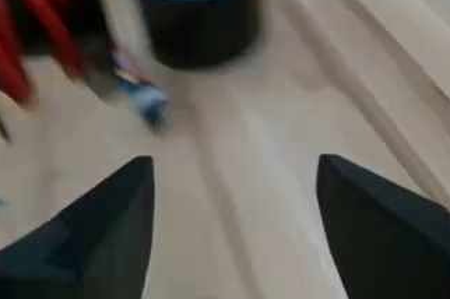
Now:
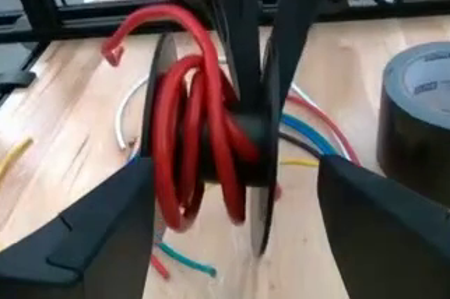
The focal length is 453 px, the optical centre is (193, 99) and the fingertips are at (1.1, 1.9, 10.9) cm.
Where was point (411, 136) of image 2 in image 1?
[166, 18]
